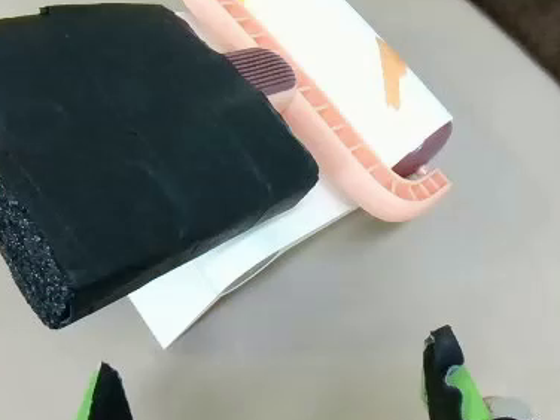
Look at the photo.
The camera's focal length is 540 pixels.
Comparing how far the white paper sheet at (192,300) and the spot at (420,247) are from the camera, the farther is the spot at (420,247).
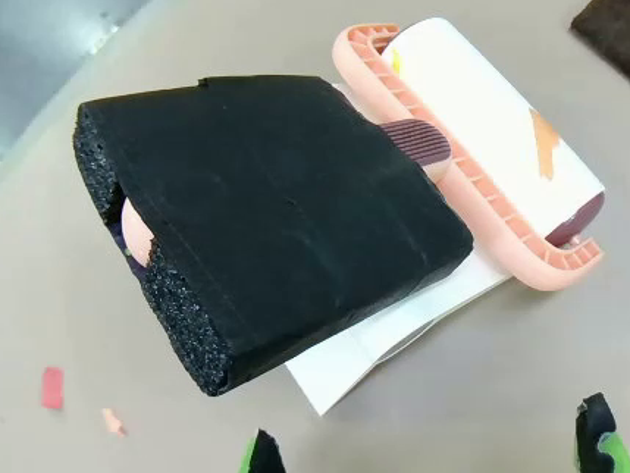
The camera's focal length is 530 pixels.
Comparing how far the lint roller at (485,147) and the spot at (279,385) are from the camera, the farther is the spot at (279,385).
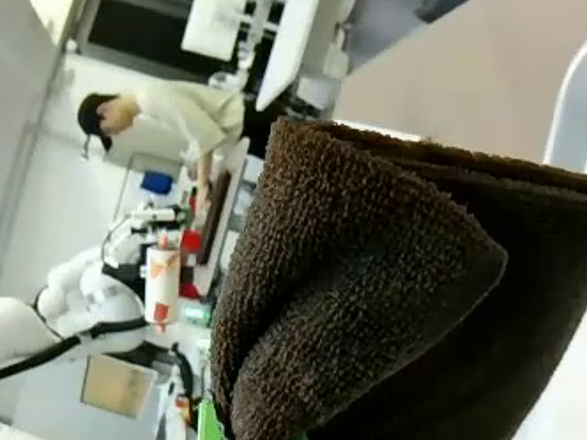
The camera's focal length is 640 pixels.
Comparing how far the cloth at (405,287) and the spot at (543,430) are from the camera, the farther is the spot at (543,430).
